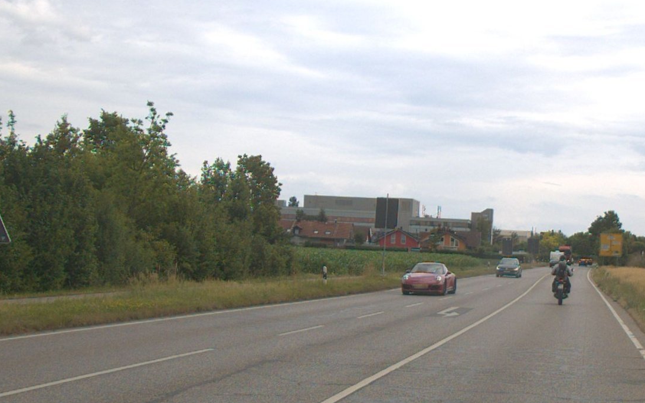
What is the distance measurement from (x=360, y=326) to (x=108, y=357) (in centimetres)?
782

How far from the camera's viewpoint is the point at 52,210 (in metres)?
31.7

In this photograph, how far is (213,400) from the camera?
9638 mm

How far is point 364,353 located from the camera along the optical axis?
14.6 metres

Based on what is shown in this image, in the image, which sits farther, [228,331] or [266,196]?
[266,196]

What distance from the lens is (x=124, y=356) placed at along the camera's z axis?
44.4ft

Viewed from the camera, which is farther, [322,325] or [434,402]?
[322,325]

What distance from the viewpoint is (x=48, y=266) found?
1221 inches

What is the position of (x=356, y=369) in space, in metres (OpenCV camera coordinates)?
(0.45, 2.10, 12.48)

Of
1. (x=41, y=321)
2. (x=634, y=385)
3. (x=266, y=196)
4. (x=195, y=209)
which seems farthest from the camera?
(x=266, y=196)

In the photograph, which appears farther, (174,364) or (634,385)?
(174,364)

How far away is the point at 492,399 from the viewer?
10.1 meters

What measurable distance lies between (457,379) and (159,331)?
24.8ft

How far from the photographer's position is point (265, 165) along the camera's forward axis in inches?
2197

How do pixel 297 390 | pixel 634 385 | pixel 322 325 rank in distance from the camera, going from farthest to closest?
pixel 322 325 → pixel 634 385 → pixel 297 390

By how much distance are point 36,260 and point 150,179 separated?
38.4 ft

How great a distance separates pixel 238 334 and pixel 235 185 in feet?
112

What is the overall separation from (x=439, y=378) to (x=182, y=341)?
218 inches

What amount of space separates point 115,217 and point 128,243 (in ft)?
4.85

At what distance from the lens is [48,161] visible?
33367 mm

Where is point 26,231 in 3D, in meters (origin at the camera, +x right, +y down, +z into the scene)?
(-9.13, 0.91, 30.29)

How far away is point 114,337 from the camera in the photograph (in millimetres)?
16364

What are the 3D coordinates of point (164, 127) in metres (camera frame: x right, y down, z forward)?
(-6.76, -3.00, 41.67)
